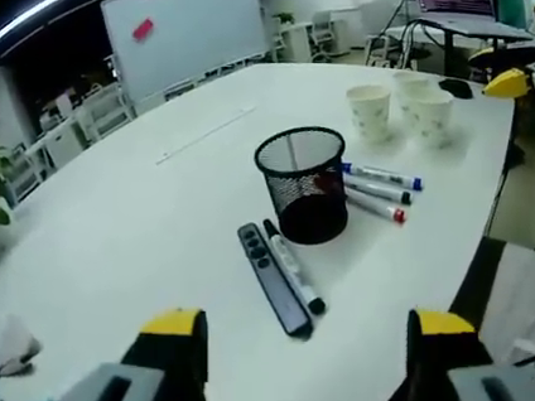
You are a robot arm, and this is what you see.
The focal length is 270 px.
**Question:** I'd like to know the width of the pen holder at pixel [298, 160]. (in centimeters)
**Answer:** Approx. 7.1 cm

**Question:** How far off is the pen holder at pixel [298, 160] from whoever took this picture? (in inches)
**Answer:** Approx. 11.9 in

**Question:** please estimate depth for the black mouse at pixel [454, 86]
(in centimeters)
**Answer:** Approx. 56.0 cm

